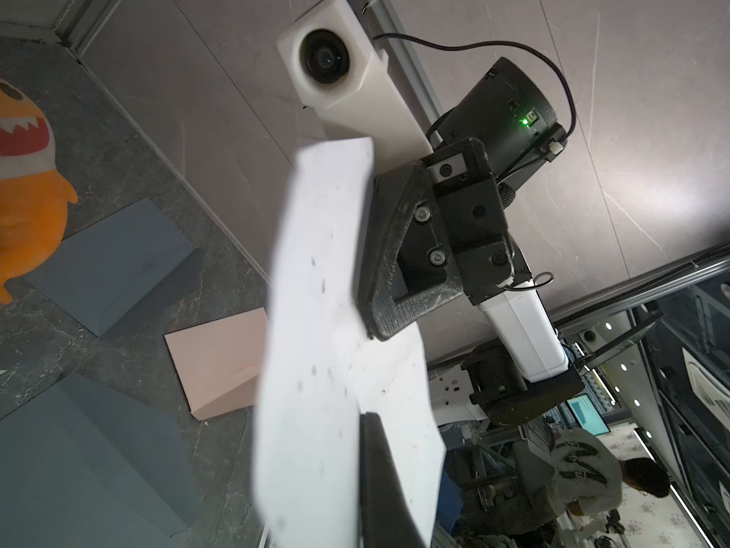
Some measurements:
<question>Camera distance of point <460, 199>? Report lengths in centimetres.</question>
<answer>14.7 cm</answer>
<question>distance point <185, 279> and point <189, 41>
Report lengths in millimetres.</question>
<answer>416 mm</answer>
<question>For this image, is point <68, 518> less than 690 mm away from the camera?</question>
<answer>yes</answer>
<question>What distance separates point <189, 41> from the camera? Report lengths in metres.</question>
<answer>0.548 m</answer>
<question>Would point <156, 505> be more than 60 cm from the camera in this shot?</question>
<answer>no</answer>
